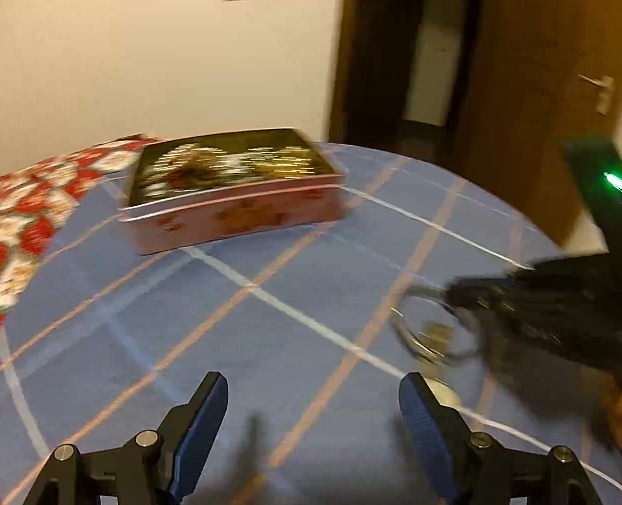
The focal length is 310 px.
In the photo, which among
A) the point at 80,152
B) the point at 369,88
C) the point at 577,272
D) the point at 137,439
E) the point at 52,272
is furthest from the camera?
the point at 369,88

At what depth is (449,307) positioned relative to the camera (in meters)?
0.216

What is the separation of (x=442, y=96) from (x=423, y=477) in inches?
137.36

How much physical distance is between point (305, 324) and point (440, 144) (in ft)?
10.362

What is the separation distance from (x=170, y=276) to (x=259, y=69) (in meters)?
1.292

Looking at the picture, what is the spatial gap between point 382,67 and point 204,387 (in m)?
3.184

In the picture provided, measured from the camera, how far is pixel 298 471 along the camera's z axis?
12.2 cm

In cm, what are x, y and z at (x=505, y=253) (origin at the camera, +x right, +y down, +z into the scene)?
(20.3, -0.6, 27.8)

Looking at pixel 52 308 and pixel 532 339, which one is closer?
pixel 532 339

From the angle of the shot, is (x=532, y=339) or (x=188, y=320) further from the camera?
(x=188, y=320)

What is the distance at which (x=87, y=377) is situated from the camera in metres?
0.143

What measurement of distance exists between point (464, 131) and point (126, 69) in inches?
70.57

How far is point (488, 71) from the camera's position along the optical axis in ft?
3.997

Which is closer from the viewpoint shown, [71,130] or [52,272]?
[52,272]

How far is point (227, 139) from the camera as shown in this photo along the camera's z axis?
1.159 ft

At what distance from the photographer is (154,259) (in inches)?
9.32

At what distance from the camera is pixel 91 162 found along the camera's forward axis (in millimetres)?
420

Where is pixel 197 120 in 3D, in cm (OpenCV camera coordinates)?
(-53.0, -64.1, 130.4)

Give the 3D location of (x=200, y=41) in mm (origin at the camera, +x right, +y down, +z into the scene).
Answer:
(-475, -952, 1064)

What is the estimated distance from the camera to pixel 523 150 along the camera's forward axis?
108.2 cm

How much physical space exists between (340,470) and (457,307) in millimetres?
134

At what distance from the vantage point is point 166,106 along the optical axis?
122.4 cm

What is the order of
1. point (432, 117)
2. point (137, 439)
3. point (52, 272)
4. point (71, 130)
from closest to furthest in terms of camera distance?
1. point (137, 439)
2. point (52, 272)
3. point (71, 130)
4. point (432, 117)
